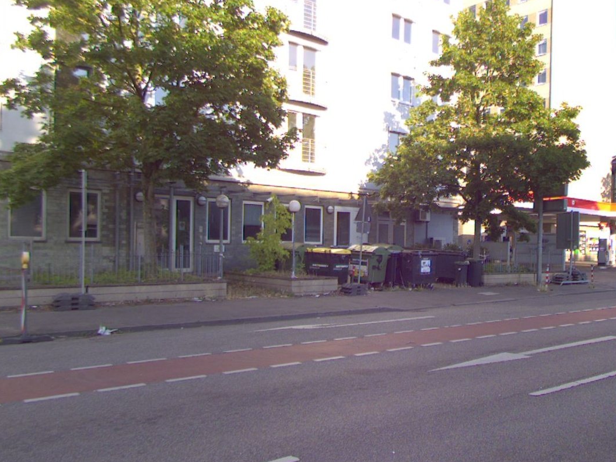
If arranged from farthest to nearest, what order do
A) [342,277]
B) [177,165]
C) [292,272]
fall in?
[342,277] > [292,272] > [177,165]

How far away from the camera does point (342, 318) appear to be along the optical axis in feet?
43.2

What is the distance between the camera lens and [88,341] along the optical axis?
995 centimetres

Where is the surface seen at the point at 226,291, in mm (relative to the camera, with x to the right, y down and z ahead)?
(-2333, 1706, 17217)

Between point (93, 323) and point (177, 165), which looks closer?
point (93, 323)

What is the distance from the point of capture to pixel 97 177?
61.6 feet

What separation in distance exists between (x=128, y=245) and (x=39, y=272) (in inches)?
145

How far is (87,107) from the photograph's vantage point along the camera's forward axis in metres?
17.2

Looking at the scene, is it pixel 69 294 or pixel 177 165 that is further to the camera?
pixel 177 165

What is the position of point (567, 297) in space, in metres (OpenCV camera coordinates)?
(8.48, 2.09, 18.17)

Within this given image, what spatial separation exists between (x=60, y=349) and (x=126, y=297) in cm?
532

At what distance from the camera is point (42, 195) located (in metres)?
18.8

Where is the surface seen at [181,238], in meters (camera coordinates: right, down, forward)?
(-4.96, 0.32, 23.57)

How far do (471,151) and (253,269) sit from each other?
866cm

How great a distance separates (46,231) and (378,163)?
48.1 ft

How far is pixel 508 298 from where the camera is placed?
59.6 feet

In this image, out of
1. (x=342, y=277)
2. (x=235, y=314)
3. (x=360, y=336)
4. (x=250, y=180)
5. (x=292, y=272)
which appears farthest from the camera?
(x=250, y=180)

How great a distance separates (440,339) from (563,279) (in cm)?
1677

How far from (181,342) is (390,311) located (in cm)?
653

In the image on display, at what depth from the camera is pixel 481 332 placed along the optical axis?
33.7 feet

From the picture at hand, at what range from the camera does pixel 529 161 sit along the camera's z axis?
1987 cm

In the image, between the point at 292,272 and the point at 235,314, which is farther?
the point at 292,272

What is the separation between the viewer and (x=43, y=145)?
16.0 meters
